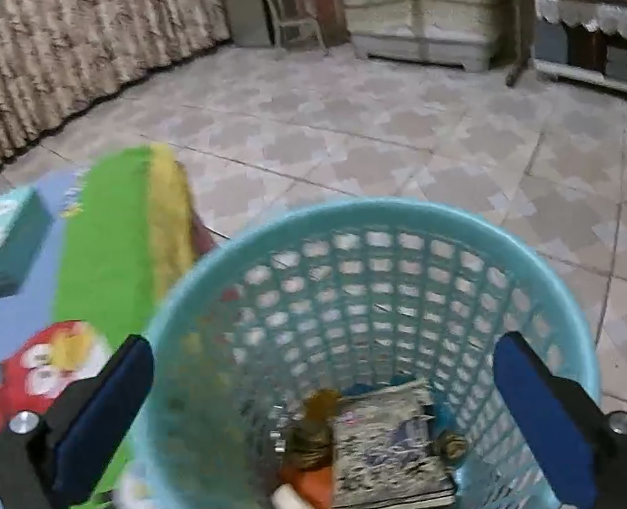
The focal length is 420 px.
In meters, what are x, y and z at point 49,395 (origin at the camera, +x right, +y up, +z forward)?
(-0.176, -0.099, 0.230)

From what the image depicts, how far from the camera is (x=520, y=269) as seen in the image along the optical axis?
0.234 meters

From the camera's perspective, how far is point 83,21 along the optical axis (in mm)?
1961

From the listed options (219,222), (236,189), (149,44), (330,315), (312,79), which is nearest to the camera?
(330,315)

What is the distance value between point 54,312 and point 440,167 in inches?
44.01

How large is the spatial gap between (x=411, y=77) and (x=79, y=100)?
1.964m

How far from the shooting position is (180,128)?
5.718ft

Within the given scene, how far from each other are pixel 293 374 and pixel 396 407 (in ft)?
0.314

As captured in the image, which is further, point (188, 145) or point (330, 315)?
point (188, 145)

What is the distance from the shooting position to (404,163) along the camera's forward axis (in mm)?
1233

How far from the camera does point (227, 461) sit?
26.8 cm

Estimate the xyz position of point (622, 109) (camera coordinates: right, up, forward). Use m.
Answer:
(1.260, 0.555, 1.282)

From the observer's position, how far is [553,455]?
0.072 meters

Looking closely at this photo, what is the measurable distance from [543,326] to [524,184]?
3.237ft

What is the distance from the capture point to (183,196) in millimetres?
474

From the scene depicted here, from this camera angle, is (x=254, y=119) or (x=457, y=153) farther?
(x=254, y=119)

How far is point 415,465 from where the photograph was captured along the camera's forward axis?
0.989 ft

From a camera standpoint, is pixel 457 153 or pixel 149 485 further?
pixel 457 153

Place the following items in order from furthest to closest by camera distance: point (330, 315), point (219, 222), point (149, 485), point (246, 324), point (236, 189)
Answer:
point (236, 189) → point (219, 222) → point (330, 315) → point (246, 324) → point (149, 485)

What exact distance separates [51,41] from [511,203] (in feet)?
8.178

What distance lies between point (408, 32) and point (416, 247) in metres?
1.807

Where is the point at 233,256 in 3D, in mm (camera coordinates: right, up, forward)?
(-53, -2, 277)

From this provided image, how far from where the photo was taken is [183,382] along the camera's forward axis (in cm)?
24.4
